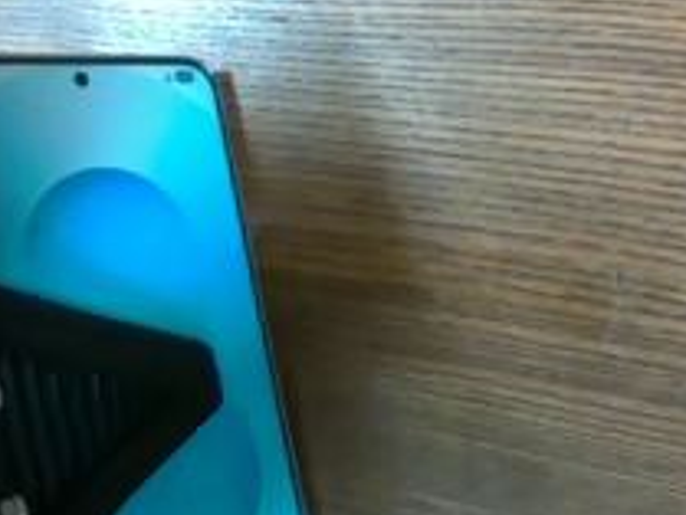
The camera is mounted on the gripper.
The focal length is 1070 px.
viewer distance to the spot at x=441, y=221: 23.9 centimeters
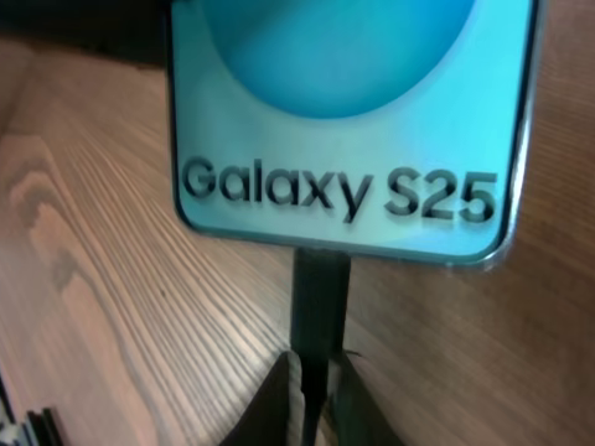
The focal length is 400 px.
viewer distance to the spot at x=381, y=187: 7.5 centimeters
